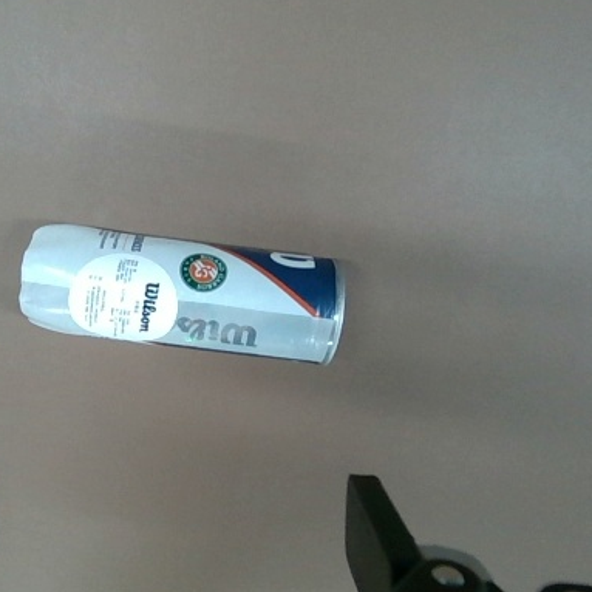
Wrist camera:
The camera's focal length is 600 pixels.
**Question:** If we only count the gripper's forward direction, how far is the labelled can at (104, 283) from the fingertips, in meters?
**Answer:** 0.224 m

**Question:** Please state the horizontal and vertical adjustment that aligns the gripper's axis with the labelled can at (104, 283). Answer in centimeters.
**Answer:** left: 5.6 cm, up: 4.3 cm

